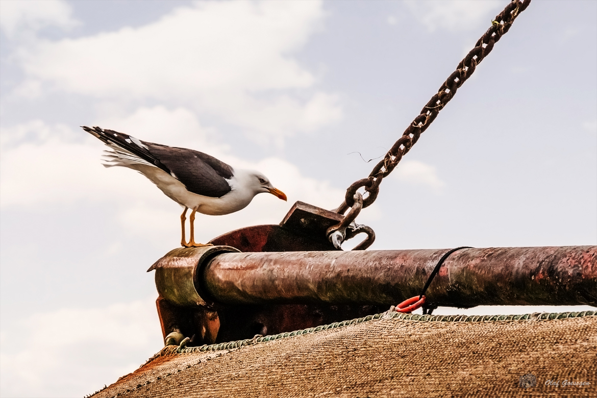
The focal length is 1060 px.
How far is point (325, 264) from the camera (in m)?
2.19
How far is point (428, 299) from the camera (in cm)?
199.7
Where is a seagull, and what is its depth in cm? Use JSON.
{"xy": [185, 176], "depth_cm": 264.9}
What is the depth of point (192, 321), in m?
2.62
